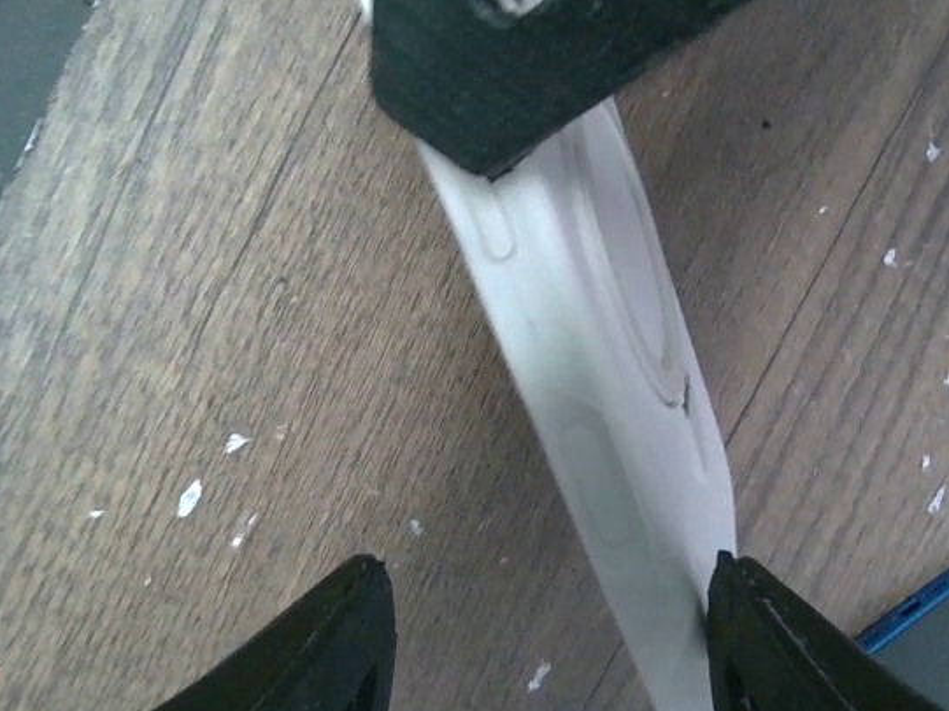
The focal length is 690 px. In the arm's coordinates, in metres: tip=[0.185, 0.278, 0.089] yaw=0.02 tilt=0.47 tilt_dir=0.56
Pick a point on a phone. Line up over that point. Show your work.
Phone: pixel (942, 639)
Where the gripper would land: (425, 433)
Offset right in the picture ≈ 0.177 m
Offset up in the picture ≈ -0.096 m
Picture right, in the arm's axes = (cos(yaw), sin(yaw)) = (cos(0.02), sin(0.02)) = (1.000, 0.020)
Picture up, in the arm's axes = (-sin(yaw), cos(yaw)) = (-0.020, 1.000)
Move = offset right * picture right + offset up * picture up = 0.177 * (1.000, 0.020) + (-0.096) * (-0.020, 1.000) = (0.179, -0.092) m
Target = tip + move = (0.185, 0.278) + (0.179, -0.092) = (0.364, 0.186) m
Length of the move = sqrt(0.179^2 + (-0.092)^2) = 0.201 m
Already lined up (within 0.02 m)? 0.201 >= 0.02, so no
